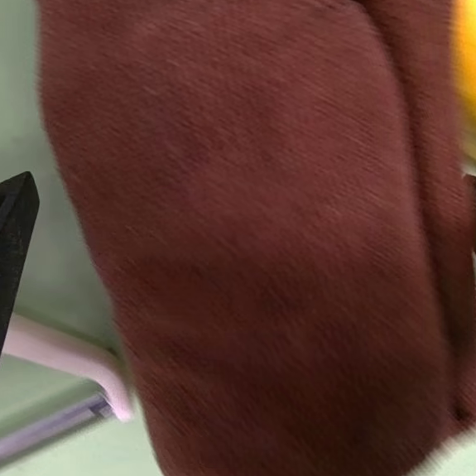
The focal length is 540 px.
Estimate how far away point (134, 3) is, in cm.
8.7
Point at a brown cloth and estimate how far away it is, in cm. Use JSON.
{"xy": [251, 103], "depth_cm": 8.9}
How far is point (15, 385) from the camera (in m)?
0.154
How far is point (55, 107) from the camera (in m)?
0.096
